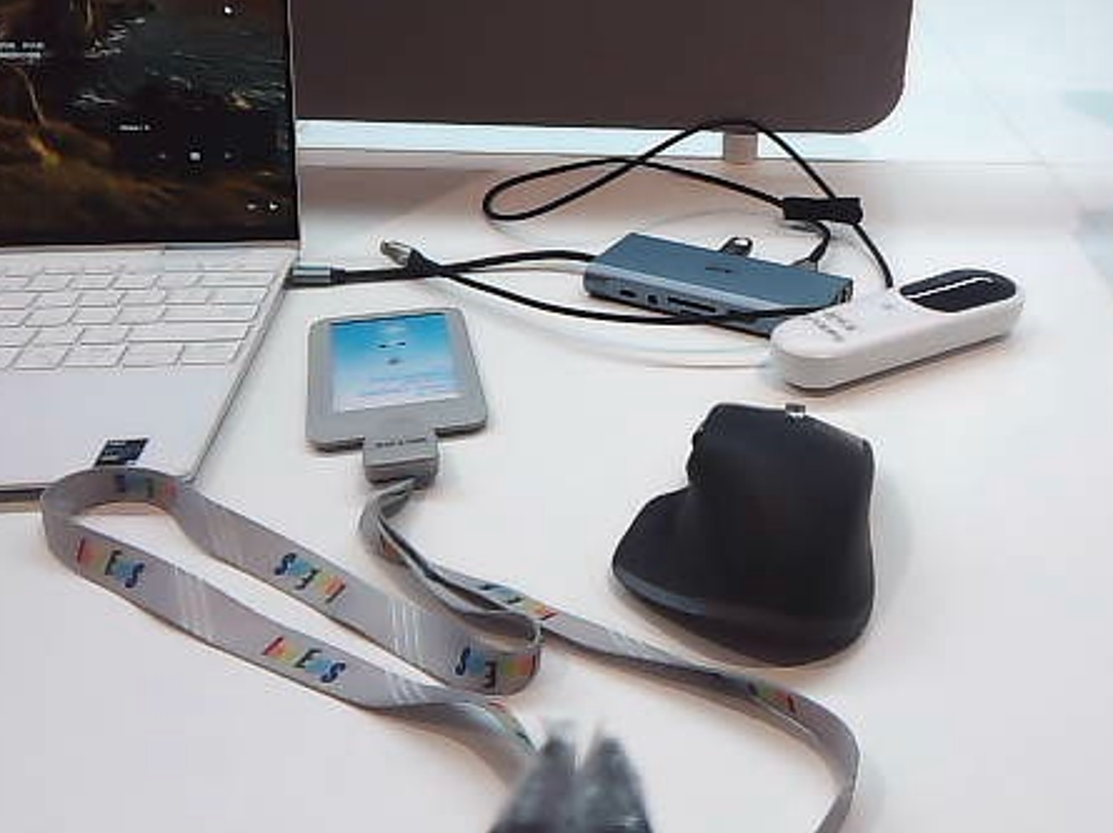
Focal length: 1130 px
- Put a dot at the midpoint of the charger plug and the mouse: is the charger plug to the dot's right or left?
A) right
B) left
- B) left
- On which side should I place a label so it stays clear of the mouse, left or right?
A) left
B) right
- A) left
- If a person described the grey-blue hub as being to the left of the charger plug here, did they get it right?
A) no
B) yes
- A) no
